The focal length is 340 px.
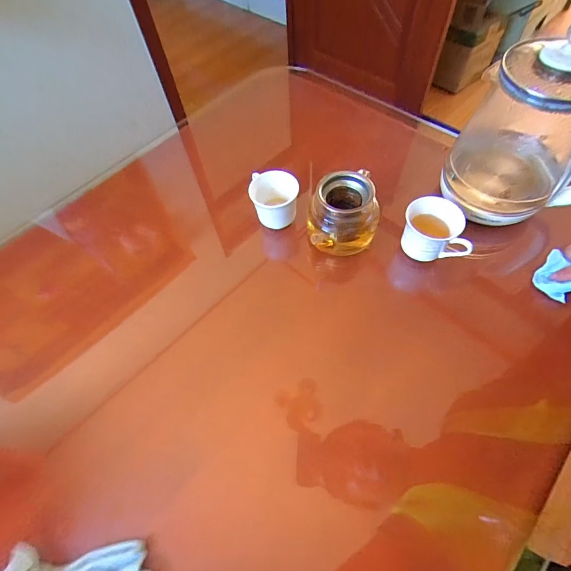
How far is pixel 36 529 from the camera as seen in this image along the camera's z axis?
1.508ft

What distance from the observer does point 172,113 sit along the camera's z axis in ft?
5.134

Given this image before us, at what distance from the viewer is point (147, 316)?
2277 mm

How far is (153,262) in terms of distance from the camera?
1.997m

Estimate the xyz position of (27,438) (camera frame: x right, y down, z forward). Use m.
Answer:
(-1.642, 0.975, 2.147)

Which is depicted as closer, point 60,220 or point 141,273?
point 60,220

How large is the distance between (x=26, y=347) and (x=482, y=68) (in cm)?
282.0

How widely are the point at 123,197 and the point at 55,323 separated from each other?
751mm

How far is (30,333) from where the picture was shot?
1.663m

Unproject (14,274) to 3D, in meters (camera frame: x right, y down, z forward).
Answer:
(-1.155, -0.048, 1.440)

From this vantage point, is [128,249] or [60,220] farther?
[128,249]

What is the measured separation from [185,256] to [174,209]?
0.373 meters

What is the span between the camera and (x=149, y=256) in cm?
194.1

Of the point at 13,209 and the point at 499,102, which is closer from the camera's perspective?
the point at 499,102

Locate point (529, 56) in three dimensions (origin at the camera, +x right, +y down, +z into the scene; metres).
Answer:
(0.271, -0.255, 0.376)

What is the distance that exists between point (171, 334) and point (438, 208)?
230.6 centimetres

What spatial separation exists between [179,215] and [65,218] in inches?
24.42

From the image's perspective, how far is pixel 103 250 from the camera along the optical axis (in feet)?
5.463

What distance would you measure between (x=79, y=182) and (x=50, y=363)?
0.978 metres

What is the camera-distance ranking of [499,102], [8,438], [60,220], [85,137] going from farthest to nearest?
[8,438] > [85,137] > [60,220] > [499,102]

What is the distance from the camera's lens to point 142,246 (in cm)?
186.0

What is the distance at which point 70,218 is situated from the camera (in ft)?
4.662

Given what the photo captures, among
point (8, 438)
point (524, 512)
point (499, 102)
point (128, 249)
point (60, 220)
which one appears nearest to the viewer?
point (524, 512)
